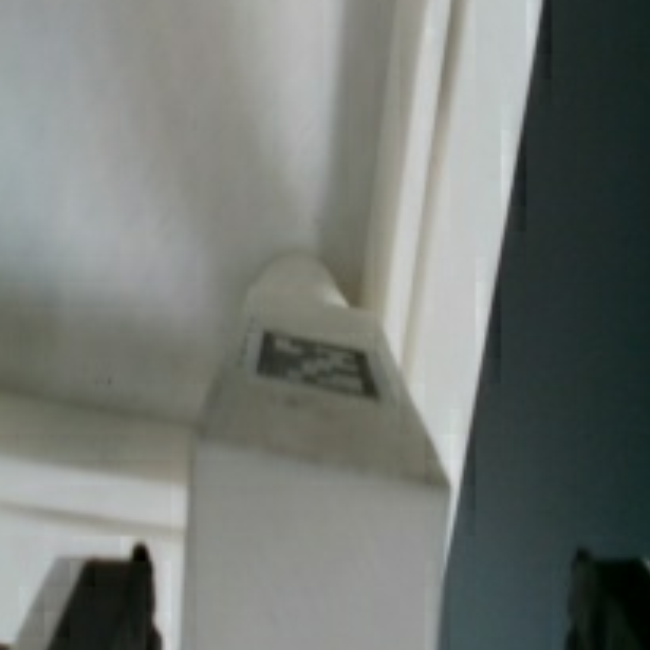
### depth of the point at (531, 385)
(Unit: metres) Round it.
It's 0.18 metres away.

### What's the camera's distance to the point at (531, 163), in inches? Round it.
It's 7 inches away.

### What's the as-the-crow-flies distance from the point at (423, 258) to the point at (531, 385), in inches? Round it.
Looks like 3 inches.

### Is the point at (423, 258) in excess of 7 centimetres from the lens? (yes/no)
yes

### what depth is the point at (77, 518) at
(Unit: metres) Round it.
Roughly 0.12 metres from the viewpoint.

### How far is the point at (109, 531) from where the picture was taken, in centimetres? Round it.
Around 13 centimetres.

